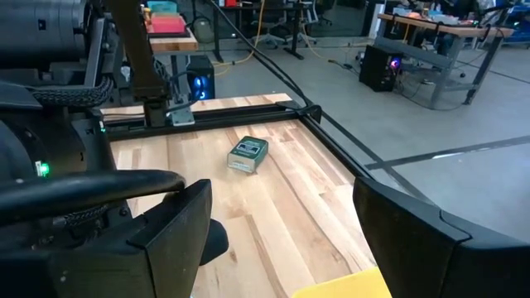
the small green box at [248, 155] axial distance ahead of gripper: 39.8 cm
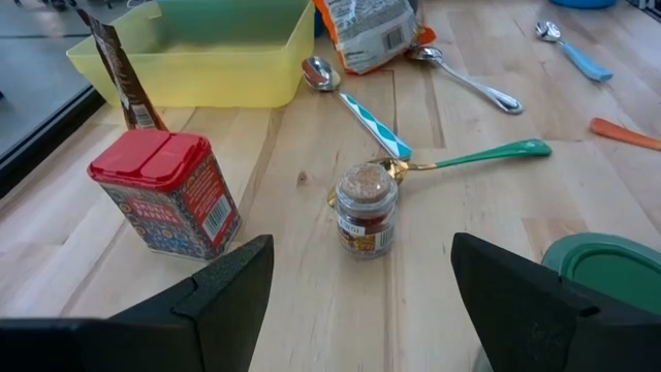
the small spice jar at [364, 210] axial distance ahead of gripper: 8.7 cm
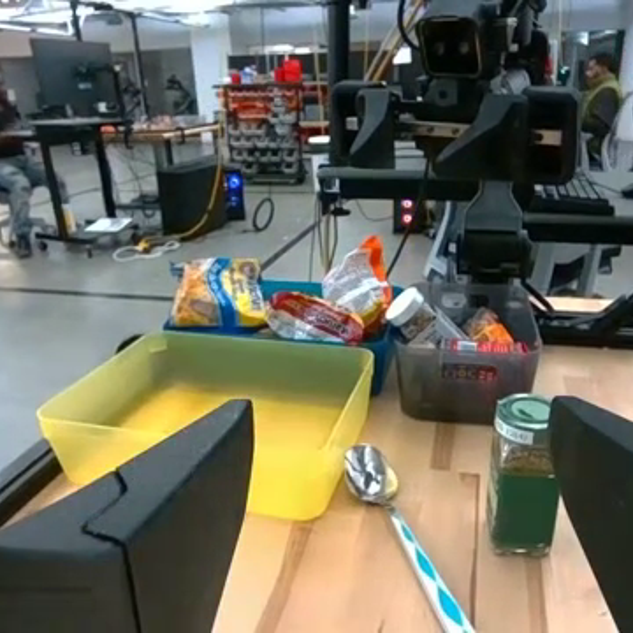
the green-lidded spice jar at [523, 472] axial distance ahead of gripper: 21.6 cm
